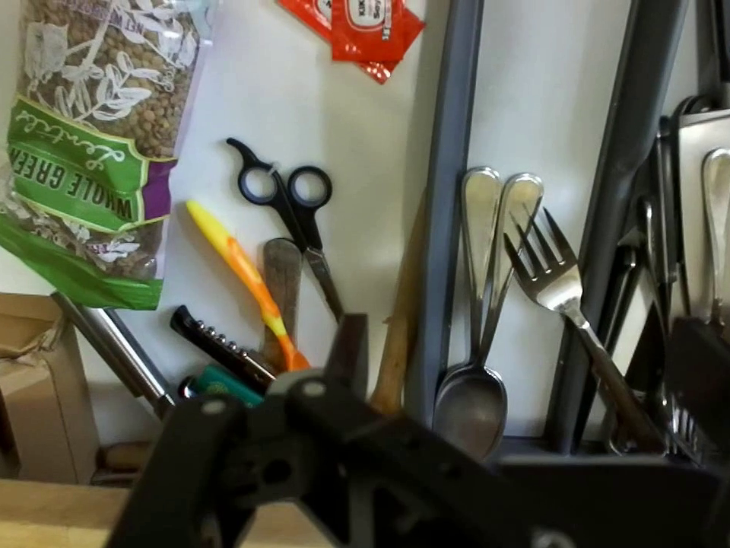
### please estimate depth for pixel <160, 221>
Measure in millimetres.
366mm

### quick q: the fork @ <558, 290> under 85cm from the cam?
yes

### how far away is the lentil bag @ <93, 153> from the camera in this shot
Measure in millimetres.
324mm

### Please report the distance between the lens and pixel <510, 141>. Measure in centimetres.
34.0cm

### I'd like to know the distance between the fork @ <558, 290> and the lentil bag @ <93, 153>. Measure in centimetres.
29.5cm

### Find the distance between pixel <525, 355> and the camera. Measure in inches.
15.9in

